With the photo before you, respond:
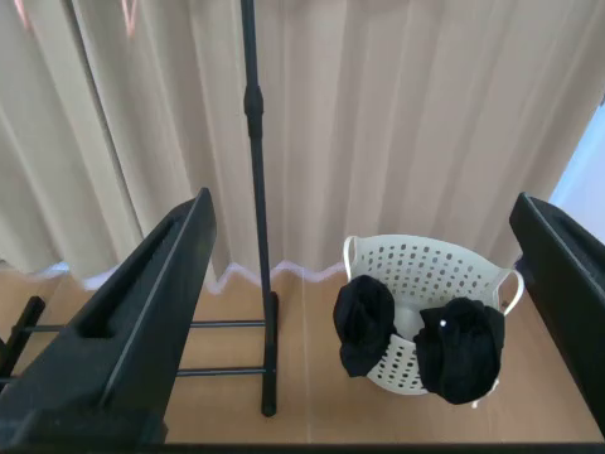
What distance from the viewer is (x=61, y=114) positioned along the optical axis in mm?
1080

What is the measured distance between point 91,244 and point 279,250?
60.0cm

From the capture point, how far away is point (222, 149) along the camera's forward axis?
1144mm

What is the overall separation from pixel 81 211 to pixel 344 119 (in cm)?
83.3

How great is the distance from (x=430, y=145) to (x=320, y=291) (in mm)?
626

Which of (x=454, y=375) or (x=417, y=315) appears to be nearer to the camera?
(x=454, y=375)

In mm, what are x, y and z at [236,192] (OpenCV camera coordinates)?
(-187, -101, 1226)

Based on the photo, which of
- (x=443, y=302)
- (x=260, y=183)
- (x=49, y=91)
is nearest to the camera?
(x=260, y=183)

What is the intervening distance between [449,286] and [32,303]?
1.308 metres

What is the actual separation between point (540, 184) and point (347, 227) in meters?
0.614

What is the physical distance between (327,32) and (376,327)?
672mm

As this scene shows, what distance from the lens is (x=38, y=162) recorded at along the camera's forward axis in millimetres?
1125

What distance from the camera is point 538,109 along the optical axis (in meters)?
1.050

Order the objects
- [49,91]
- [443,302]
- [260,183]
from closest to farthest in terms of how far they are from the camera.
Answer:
[260,183] < [49,91] < [443,302]

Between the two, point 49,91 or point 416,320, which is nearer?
point 49,91

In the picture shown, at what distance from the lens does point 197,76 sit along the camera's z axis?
1.004 m

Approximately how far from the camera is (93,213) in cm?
130.9

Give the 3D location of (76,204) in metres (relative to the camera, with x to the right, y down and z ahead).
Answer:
(-0.657, -0.065, 1.257)

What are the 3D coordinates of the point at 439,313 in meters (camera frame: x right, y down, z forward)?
(0.322, 0.202, 0.935)

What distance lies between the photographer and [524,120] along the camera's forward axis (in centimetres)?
107.1

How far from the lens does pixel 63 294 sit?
1421 mm

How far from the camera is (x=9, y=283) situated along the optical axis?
145.4 cm

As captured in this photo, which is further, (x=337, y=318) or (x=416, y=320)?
(x=416, y=320)
